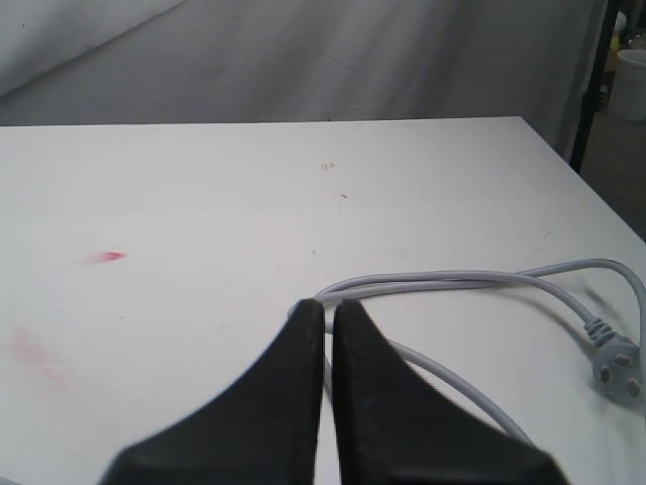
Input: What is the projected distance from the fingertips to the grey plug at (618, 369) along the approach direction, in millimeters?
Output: 155 mm
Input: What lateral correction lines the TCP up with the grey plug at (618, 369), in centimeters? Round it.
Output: 18 cm right
